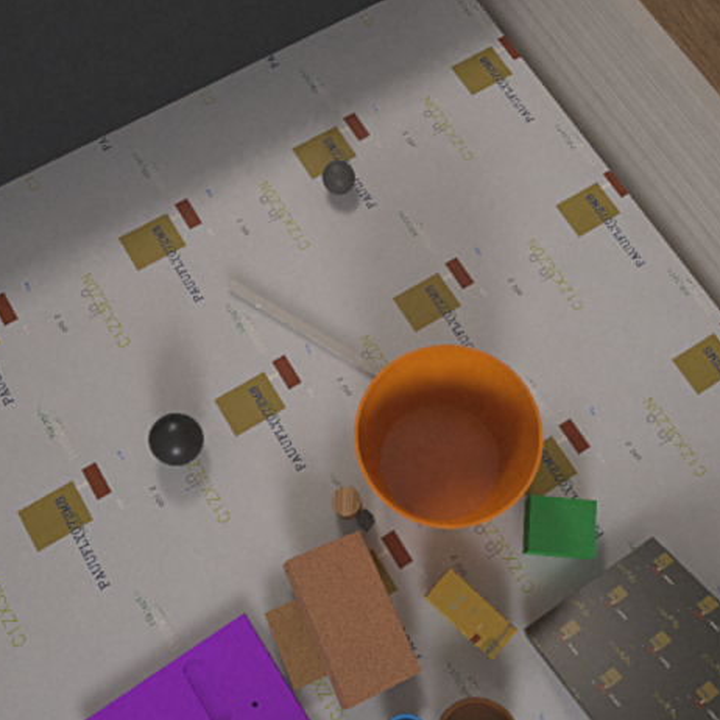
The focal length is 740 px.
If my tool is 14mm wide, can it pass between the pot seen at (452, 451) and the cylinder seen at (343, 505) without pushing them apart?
yes
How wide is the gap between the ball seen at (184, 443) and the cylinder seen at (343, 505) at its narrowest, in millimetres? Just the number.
151
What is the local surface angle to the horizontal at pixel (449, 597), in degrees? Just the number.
0
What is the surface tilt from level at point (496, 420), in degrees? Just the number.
80
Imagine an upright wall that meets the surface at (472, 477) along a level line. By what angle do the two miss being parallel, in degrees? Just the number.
90
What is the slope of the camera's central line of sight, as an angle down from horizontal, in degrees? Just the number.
70
